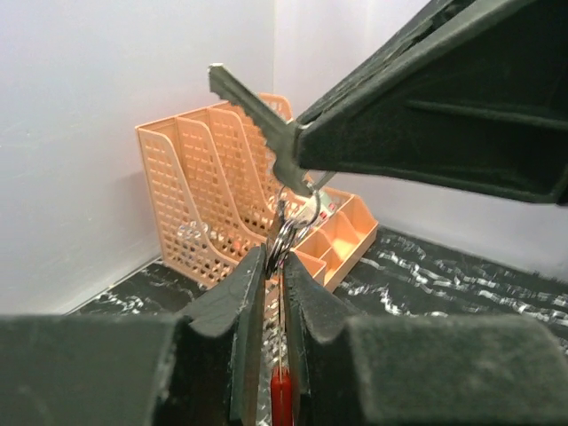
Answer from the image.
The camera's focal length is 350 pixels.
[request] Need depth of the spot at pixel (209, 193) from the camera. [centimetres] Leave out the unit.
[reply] 65
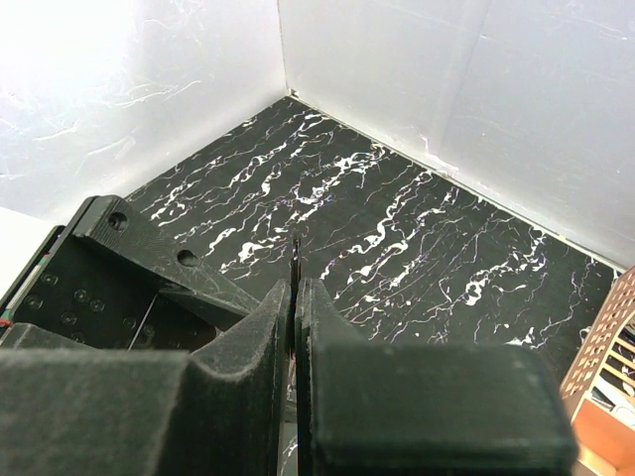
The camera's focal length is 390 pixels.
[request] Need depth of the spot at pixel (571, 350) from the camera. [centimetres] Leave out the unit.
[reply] 51
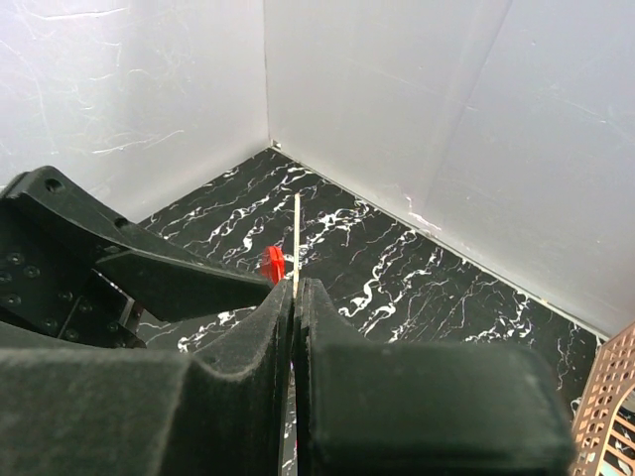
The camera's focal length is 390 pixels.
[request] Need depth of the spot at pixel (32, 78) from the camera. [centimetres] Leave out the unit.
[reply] 49
